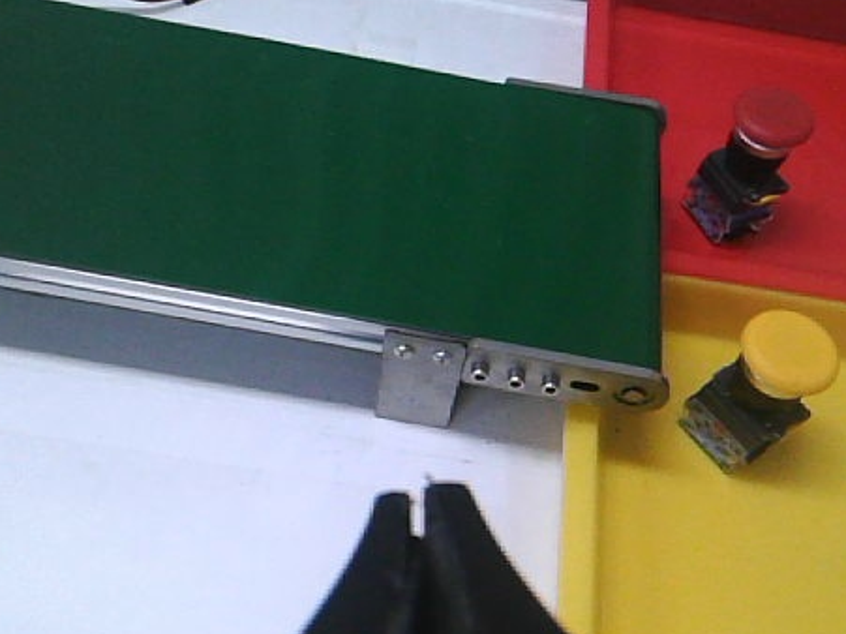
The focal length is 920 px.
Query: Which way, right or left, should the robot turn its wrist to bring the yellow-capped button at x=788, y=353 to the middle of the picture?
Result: right
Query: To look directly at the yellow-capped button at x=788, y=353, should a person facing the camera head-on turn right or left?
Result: left
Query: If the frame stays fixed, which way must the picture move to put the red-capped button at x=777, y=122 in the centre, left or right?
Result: left
